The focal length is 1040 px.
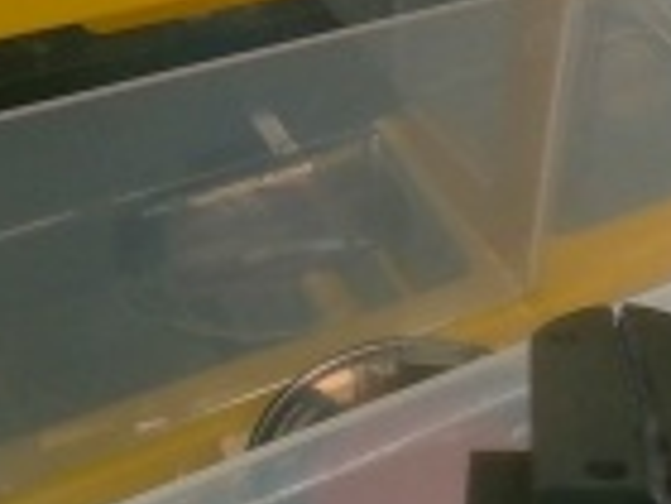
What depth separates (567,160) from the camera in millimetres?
182

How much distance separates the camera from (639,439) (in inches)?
3.19

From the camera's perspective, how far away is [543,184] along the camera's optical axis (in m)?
0.19

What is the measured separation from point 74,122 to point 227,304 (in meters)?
0.06

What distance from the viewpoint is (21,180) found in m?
0.14

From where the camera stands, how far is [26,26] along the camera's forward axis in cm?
14.3

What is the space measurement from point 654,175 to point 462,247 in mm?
44

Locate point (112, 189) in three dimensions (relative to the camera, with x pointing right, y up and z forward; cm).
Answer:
(-3.0, 0.8, 15.4)

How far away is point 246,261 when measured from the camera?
18.1 centimetres

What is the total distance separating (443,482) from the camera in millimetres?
108

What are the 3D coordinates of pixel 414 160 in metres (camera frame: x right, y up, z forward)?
(0.014, 0.015, 0.180)

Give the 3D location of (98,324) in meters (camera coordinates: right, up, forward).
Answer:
(-0.037, -0.012, 0.176)

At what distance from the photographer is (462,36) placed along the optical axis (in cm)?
17.3

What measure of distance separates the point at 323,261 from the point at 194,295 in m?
0.02

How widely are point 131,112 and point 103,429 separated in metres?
0.07

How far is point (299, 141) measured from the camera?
0.17 meters

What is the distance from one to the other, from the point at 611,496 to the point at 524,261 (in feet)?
0.42
